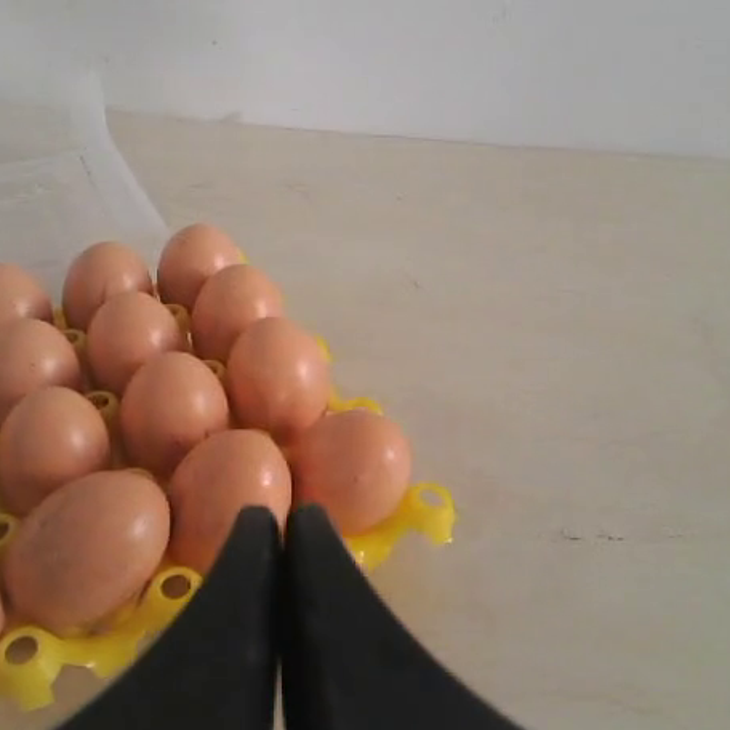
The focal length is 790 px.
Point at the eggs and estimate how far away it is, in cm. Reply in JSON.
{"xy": [170, 410], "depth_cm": 26.8}
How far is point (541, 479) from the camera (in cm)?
33.4
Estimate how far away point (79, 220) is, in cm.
53.2
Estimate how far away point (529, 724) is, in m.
0.249
